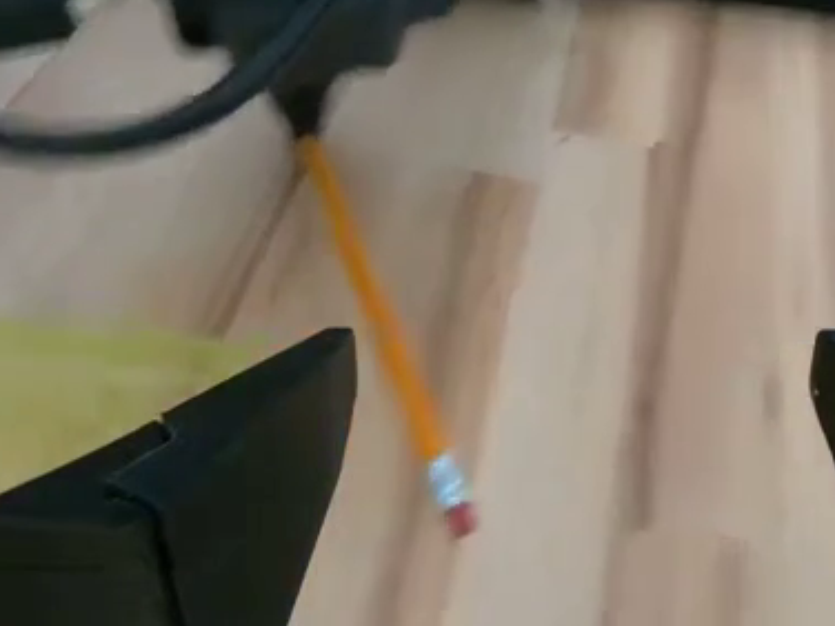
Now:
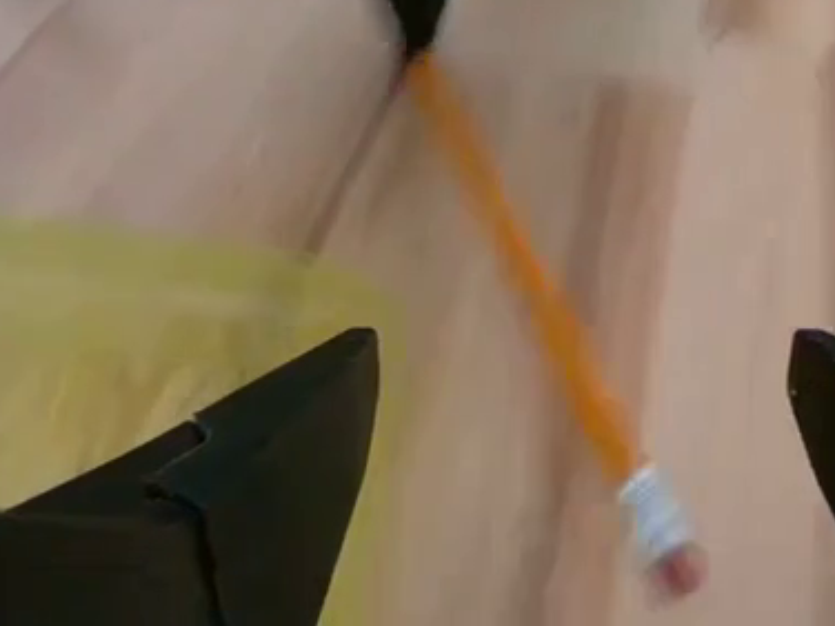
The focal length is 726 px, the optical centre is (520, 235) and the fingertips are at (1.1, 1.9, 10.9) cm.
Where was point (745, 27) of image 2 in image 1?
[588, 127]
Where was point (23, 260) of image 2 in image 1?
out of view
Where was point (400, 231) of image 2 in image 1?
[294, 313]
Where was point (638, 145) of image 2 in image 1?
[493, 228]
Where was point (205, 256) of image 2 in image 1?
[129, 340]
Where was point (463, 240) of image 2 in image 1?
[344, 317]
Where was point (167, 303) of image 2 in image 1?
[98, 379]
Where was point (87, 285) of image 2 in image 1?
[31, 367]
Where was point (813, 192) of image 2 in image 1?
[629, 269]
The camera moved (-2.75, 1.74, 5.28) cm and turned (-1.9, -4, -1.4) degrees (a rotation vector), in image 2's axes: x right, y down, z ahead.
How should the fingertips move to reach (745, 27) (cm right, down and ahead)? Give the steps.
In image 1: (588, 127)
Lens distortion: small
With the camera's turn undone = (588, 127) rotated by (1.9, 4, 1.4) degrees = (643, 103)
Shift in x = 643 − 745 = -102 px
Pixels from centre = 643 − 520 = 123 px
Depth = (focal length × move right − pixels from centre × move ahead) / shift = (726 × (-2.75) − 123 × 5.28) / (-102) = (-1996.5 − 649.44) / (-102) = -2645.94 / (-102) = 25.9 cm
Right of the camera = (x − centre x) × depth / focal length = (745 − 520) × 25.9 / 726 = 8.0 cm
Down from the camera = (y − centre y) × depth / focal length = (27 − 235) × 25.9 / 726 = -7.4 cm
From the fingertips = (right, down, depth) − fingertips = (8.0, -7.4, 25.9) − (1.1, 1.9, 10.9) = (6.9, -9.3, 15.0) cm
If I closed now, would that point be between the fingertips? no
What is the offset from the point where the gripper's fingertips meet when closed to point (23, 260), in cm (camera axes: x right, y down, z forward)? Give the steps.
In image 1: out of view, so can't triangulate
Depth ≈ 19.8 cm
Right of the camera = (x − centre x) × depth / focal length = (23 − 520) × 19.8 / 726 = -13.6 cm
Down from the camera = (y − centre y) × depth / focal length = (260 − 235) × 19.8 / 726 = 0.7 cm
From the fingertips = (right, down, depth) − fingertips = (-13.6, 0.7, 19.8) − (1.1, 1.9, 10.9) = (-14.7, -1.2, 8.9) cm
If I closed now, would that point be between the fingertips? no
